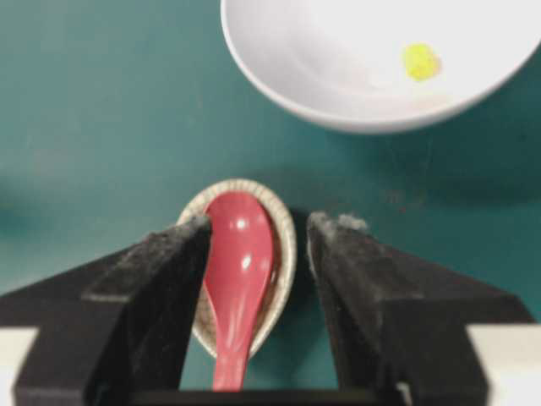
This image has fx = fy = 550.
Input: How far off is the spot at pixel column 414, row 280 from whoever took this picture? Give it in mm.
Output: Approx. 97 mm.
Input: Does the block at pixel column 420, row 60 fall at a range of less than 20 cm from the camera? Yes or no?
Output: No.
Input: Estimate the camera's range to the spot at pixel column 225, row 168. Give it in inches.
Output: Approx. 12.1 in.
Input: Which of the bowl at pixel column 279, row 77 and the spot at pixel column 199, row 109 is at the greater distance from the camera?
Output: The spot at pixel column 199, row 109.
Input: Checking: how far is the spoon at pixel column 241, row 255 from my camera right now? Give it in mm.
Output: Approx. 263 mm.
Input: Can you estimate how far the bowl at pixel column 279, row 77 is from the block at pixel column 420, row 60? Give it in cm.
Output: Approx. 7.6 cm.
